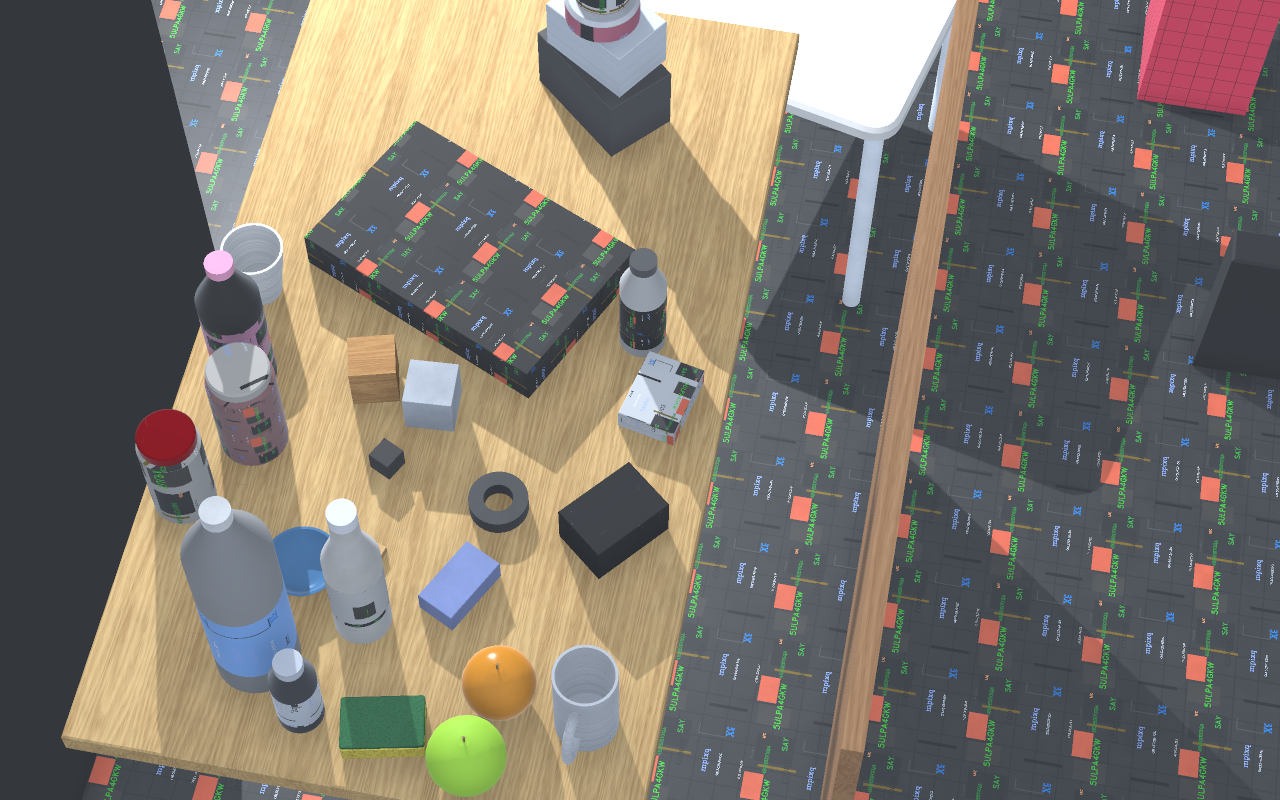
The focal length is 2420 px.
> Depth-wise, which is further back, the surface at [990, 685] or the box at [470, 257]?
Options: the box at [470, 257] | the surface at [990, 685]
the surface at [990, 685]
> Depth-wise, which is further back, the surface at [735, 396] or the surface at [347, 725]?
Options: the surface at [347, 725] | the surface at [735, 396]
the surface at [735, 396]
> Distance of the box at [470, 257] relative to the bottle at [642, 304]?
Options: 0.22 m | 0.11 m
0.22 m
